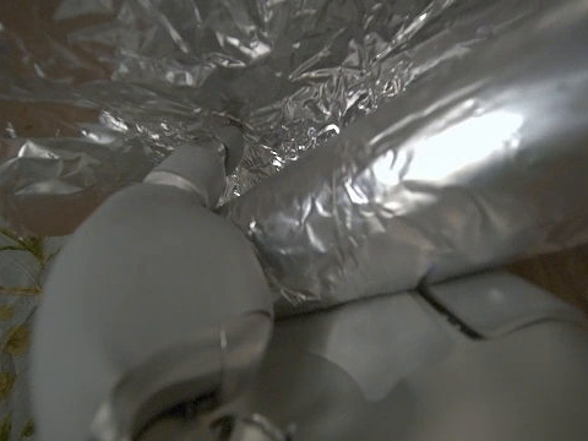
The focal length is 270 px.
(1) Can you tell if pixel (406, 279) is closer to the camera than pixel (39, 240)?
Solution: Yes.
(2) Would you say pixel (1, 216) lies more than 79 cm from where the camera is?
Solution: No.
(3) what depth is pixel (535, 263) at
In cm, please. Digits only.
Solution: 15.4
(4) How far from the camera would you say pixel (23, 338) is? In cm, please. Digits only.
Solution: 33.0
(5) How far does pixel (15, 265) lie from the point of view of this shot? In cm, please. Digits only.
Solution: 34.9
